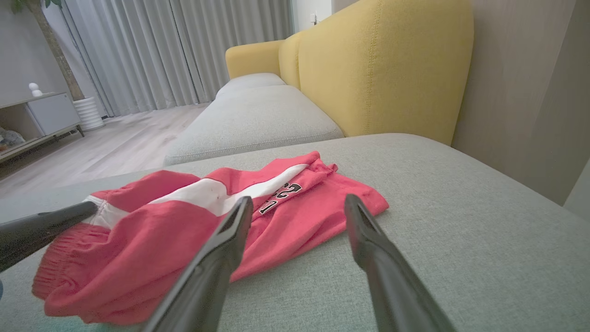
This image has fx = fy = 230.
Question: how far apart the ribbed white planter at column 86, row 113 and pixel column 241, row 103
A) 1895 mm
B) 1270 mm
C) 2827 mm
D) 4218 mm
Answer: C

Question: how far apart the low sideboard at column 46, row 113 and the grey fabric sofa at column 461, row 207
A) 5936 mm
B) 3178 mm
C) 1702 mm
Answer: B

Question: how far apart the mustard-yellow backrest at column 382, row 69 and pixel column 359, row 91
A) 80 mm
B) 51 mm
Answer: A

